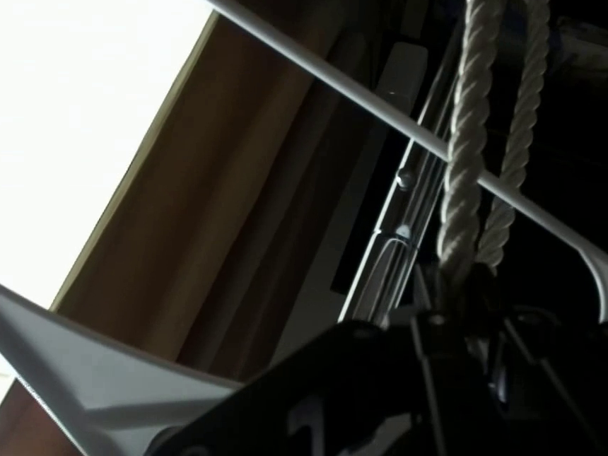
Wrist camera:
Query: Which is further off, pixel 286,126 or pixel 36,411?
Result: pixel 286,126
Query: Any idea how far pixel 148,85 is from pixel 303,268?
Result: 58.7 cm
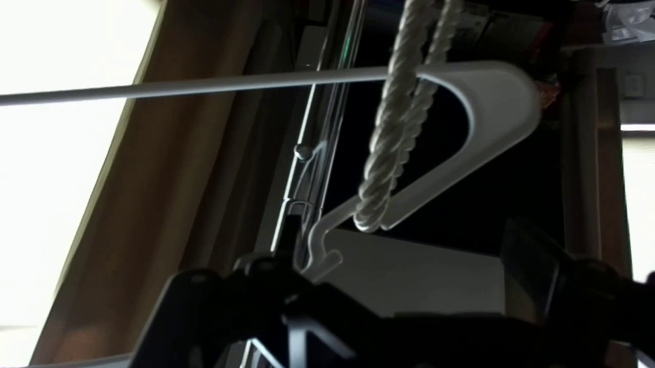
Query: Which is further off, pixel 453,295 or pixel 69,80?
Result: pixel 453,295
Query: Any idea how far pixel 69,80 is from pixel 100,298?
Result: 46.4 cm
